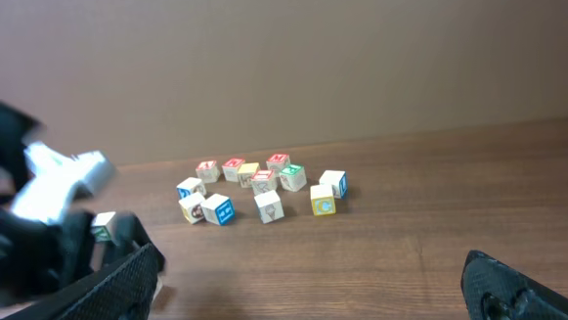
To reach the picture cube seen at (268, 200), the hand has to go left.
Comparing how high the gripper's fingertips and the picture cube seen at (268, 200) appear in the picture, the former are lower.
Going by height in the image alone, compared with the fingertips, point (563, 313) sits lower.
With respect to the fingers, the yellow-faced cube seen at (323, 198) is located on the right.
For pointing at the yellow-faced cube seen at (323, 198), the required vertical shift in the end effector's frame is down.
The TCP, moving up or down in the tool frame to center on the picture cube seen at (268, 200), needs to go 17.2cm down.
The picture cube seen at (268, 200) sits 43.2cm from the camera.
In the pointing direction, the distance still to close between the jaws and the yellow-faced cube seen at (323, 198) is 28.2cm.
